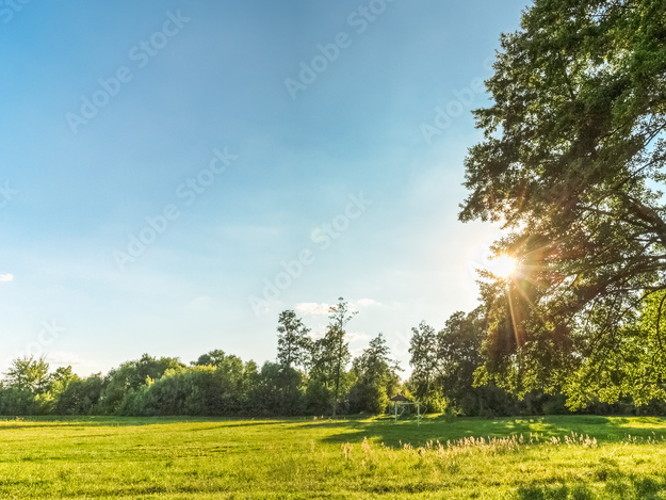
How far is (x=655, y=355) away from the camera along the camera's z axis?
13.5 m

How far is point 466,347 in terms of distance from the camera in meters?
57.3

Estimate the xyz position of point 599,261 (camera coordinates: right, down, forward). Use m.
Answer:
(7.77, 0.35, 11.66)

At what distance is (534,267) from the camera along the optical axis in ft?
39.1

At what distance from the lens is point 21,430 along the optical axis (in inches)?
1548

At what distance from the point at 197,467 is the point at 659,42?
16.4 meters

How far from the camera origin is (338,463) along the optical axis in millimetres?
14725

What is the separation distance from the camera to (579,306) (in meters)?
12.5

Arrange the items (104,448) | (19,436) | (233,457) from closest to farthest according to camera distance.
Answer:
(233,457), (104,448), (19,436)

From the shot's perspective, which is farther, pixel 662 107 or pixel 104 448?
pixel 104 448

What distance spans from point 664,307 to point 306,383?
224ft

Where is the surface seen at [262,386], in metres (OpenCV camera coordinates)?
(-10.85, 22.92, 77.04)

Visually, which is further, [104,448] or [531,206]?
[104,448]

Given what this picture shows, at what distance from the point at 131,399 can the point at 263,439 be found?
63.7m

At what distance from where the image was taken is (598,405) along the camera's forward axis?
167 ft

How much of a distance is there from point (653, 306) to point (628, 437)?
9.50 meters

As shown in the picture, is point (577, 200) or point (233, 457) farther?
point (233, 457)

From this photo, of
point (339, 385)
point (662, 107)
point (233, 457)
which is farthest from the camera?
point (339, 385)

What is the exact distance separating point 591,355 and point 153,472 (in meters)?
13.8

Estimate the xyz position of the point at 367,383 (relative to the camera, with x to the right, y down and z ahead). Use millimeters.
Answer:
(6261, 22008, 72686)

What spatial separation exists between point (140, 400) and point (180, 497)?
250 ft

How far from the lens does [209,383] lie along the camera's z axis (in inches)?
3156

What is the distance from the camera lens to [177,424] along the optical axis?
155ft
